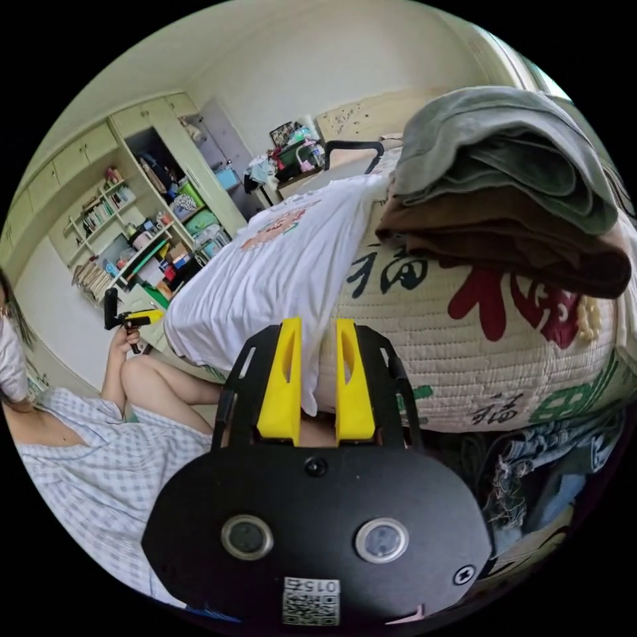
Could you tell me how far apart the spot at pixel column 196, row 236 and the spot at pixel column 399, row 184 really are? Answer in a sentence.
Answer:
The distance is about 270.3 cm.
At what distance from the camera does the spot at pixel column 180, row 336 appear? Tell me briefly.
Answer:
Around 38.7 cm.
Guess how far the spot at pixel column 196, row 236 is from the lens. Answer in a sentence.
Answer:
I'd say 200.6 cm.
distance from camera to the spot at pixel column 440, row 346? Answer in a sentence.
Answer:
I'd say 14.9 cm.
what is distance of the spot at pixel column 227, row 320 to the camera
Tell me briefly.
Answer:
26.9 cm.
